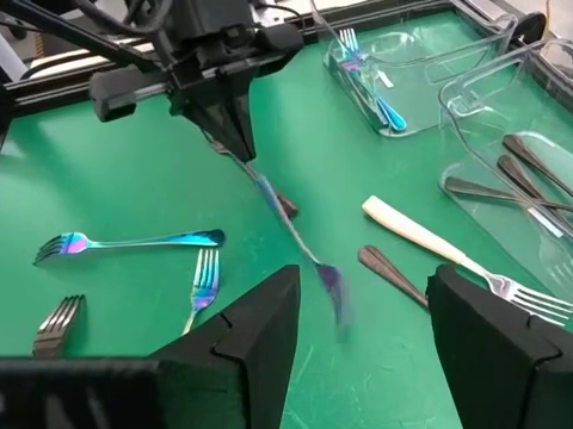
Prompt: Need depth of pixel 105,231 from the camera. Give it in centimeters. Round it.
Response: 45 cm

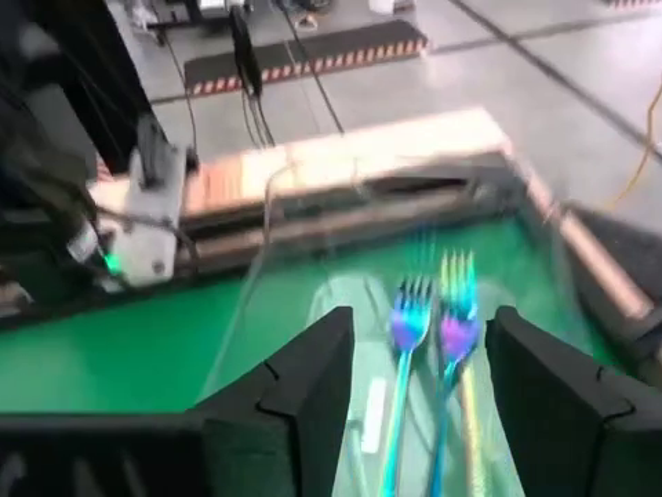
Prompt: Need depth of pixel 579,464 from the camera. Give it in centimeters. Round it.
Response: 6 cm

